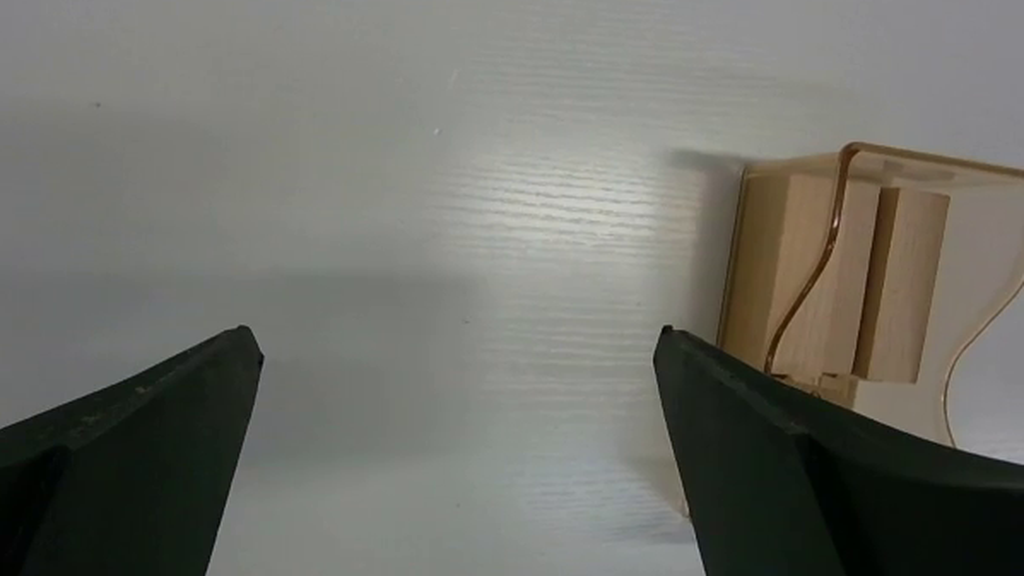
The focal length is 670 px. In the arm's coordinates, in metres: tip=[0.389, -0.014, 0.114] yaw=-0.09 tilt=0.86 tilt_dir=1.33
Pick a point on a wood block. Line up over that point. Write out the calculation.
Wood block: at (912, 219)
Going straight down, the gripper lands at: (417, 305)
Gap right in the picture ≈ 0.182 m
Gap up in the picture ≈ 0.031 m
Picture right, in the arm's axes = (cos(yaw), sin(yaw)) = (cos(-0.09), sin(-0.09)) = (0.996, -0.090)
Picture up, in the arm's axes = (-sin(yaw), cos(yaw)) = (0.090, 0.996)
Move = gap right × picture right + gap up × picture up = 0.182 × (0.996, -0.090) + 0.031 × (0.090, 0.996) = (0.184, 0.014) m
Goal = tip + move = (0.389, -0.014) + (0.184, 0.014) = (0.573, 0.000) m
Length of the move = √(0.184² + 0.014²) = 0.185 m
Lined up to begin with (within 0.02 m)? 0.185 ≥ 0.02, so no
